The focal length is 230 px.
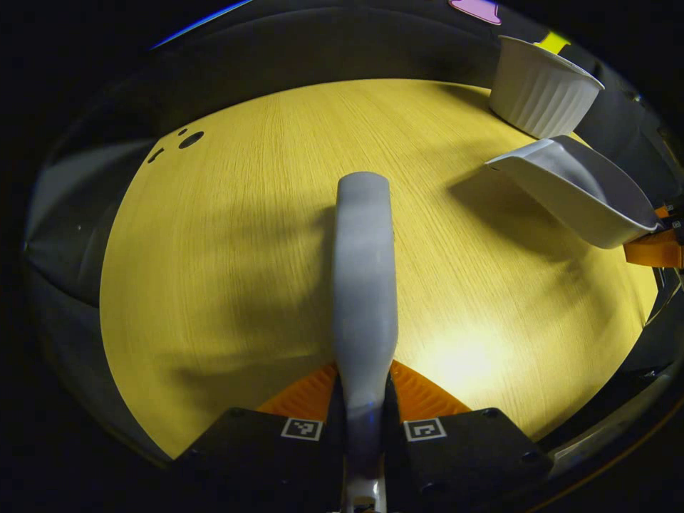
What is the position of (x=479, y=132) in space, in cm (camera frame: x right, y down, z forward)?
(20.1, -21.6, 24.9)

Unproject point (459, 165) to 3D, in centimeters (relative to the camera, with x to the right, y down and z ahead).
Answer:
(13.3, -12.1, 21.8)

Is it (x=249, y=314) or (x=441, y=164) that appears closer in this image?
(x=249, y=314)

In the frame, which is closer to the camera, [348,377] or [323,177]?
[348,377]

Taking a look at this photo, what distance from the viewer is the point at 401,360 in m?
0.147

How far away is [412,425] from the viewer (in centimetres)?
6.2

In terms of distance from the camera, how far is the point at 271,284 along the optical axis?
17.6 centimetres

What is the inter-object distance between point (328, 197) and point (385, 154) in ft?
0.301

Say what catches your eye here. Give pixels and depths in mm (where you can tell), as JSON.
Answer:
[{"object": "dustpan", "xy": [575, 189]}, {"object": "yellow wood bench", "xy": [251, 249], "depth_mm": 190}, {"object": "white ribbed garbage bin", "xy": [541, 85]}, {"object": "small broom", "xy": [365, 285], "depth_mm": 120}]

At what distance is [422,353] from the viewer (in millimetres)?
146

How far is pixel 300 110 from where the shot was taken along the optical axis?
0.289m

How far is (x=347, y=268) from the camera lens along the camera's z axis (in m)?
0.126

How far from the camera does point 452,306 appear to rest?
158 millimetres

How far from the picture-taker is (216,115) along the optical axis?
12.70 inches

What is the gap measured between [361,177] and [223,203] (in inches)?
6.12

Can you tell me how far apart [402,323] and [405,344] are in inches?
0.71

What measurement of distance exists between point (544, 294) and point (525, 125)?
13.97 inches
